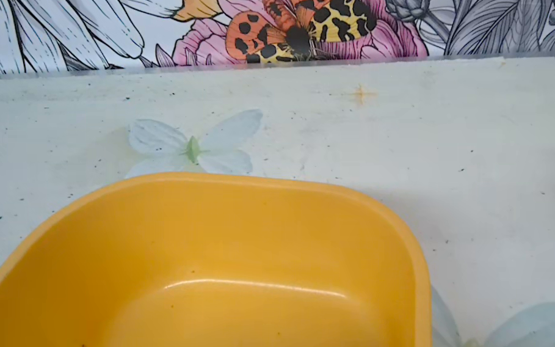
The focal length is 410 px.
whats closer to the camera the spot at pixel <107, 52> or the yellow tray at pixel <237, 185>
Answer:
the yellow tray at pixel <237, 185>
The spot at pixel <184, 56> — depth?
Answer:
46.7 centimeters
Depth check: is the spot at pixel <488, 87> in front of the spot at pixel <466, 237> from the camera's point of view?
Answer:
no
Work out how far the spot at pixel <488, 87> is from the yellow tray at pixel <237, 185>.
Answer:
26.4 centimeters
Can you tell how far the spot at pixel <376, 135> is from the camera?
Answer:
31.7 centimeters
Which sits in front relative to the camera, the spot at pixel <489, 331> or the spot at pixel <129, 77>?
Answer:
the spot at pixel <489, 331>
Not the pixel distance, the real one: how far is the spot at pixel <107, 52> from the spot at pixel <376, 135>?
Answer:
30.2 centimeters
